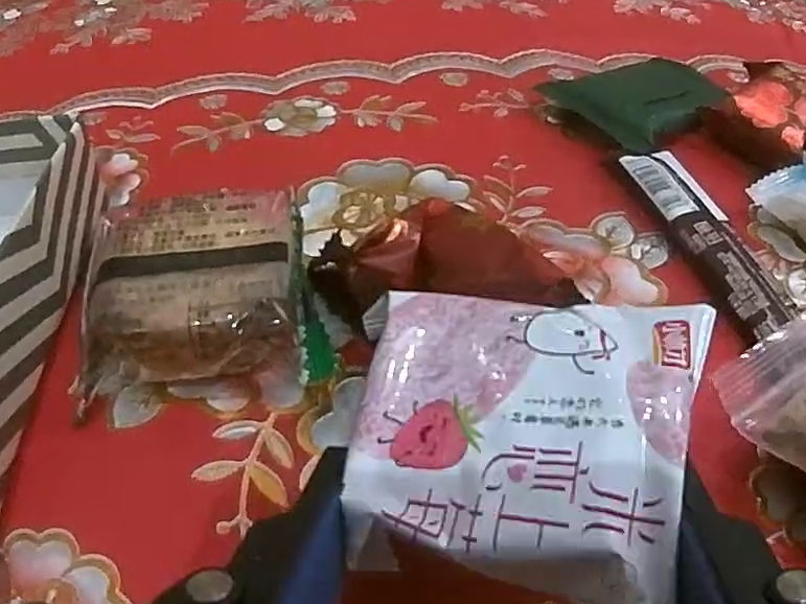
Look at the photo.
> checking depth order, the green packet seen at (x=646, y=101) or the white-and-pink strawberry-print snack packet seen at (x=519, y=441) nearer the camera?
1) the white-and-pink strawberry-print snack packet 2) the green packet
1)
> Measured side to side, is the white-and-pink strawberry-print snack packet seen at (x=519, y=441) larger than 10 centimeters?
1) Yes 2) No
2)
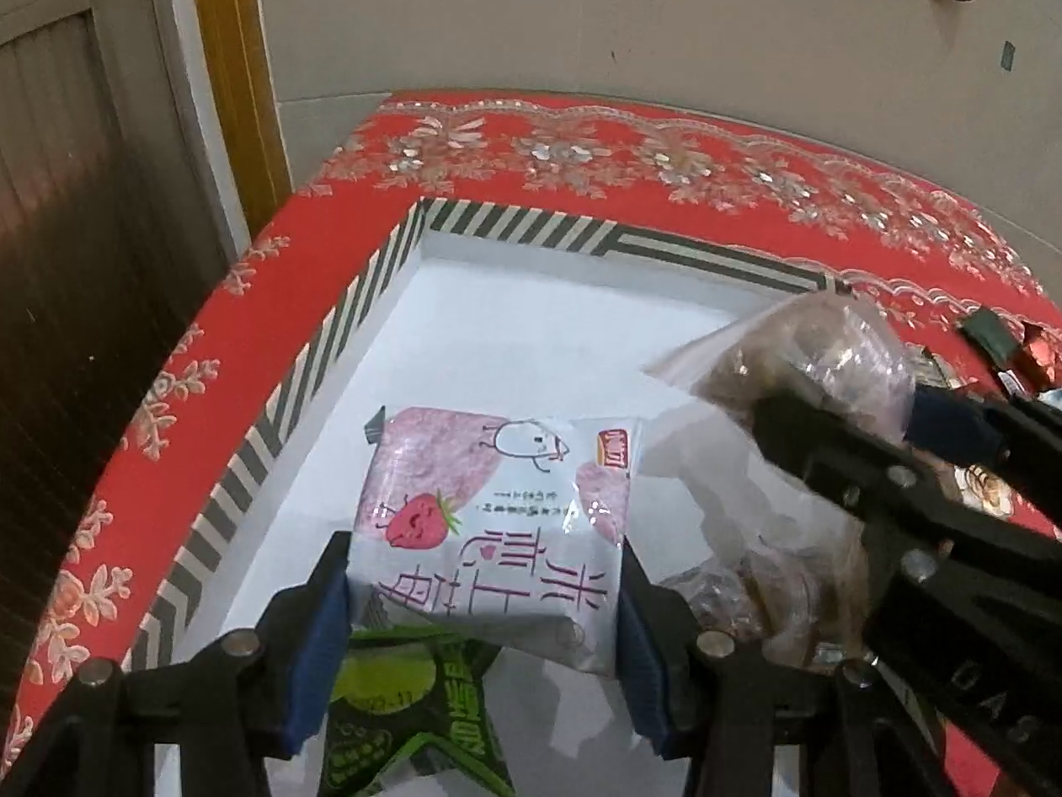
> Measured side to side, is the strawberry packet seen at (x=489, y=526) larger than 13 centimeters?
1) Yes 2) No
2)
